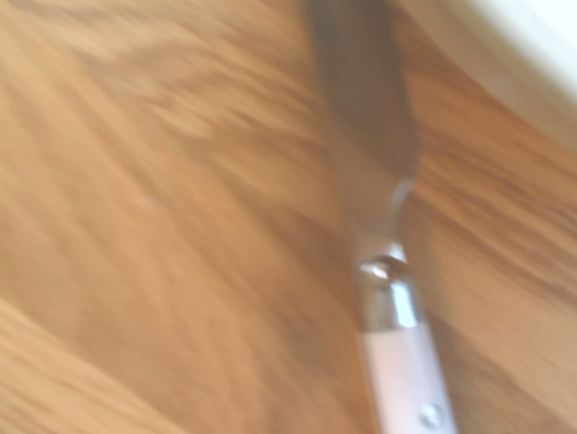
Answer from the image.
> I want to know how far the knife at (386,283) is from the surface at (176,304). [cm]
4.4 cm.
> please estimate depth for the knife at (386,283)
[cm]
14.9 cm.
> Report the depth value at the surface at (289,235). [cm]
15.4 cm.
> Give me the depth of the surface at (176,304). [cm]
15.4 cm.
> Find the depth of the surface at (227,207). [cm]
15.3 cm.
